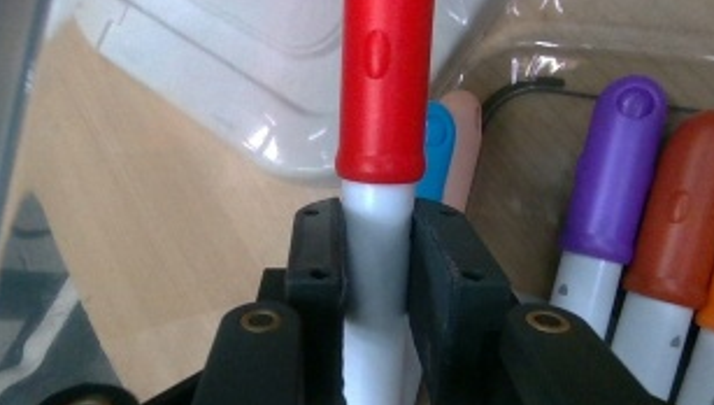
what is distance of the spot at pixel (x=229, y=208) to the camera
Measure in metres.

0.187m.

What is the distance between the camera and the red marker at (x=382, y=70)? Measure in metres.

0.091m.

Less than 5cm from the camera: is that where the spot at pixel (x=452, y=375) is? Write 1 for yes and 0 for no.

0

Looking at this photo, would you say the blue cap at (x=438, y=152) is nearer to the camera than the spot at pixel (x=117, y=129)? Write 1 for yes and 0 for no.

1

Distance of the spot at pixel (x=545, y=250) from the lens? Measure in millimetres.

153mm.

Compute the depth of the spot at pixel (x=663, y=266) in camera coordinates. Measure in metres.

0.124m.

